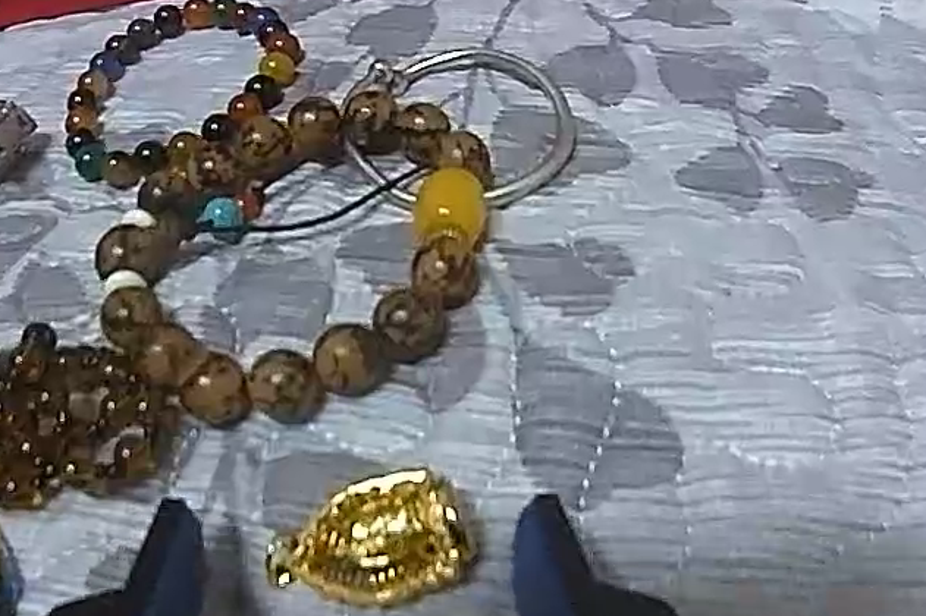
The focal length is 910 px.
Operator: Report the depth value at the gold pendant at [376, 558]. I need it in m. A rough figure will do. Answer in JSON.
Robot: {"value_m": 0.12}
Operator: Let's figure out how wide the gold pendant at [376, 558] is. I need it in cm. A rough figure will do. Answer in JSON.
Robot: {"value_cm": 2}
